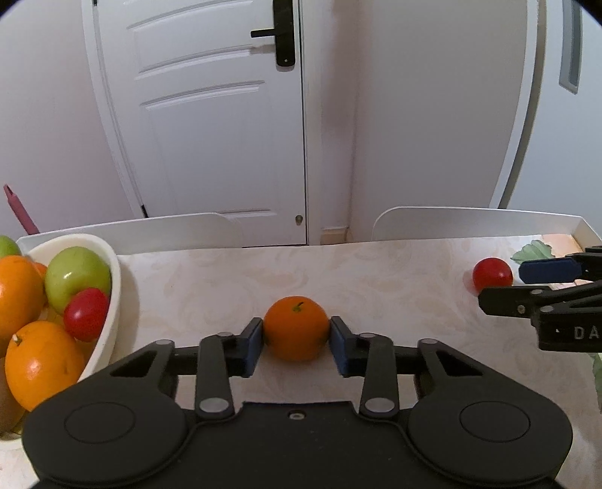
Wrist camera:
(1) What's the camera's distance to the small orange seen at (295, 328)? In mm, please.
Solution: 131 millimeters.
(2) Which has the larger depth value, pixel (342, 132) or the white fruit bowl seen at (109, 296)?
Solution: Pixel (342, 132).
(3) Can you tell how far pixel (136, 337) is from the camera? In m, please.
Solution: 0.16 meters.
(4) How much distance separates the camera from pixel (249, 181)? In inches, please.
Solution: 44 inches.
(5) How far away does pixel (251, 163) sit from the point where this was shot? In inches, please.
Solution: 42 inches.
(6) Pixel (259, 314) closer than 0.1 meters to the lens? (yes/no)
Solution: No.
